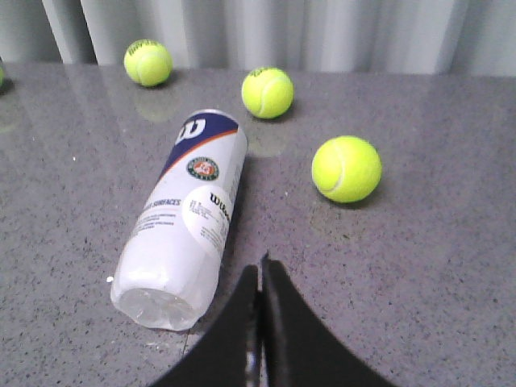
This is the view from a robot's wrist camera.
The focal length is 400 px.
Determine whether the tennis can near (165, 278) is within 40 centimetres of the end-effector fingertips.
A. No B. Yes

B. Yes

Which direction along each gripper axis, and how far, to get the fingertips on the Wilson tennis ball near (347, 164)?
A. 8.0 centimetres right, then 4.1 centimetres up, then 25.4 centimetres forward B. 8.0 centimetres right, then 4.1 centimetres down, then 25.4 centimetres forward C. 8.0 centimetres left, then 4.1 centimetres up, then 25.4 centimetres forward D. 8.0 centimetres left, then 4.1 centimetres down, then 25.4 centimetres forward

B. 8.0 centimetres right, then 4.1 centimetres down, then 25.4 centimetres forward

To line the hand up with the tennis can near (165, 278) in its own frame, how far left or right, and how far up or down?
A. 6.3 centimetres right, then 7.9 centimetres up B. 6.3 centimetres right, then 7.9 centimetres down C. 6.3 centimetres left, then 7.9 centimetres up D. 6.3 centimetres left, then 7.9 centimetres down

D. 6.3 centimetres left, then 7.9 centimetres down

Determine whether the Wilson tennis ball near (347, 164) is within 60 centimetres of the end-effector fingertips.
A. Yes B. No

A. Yes

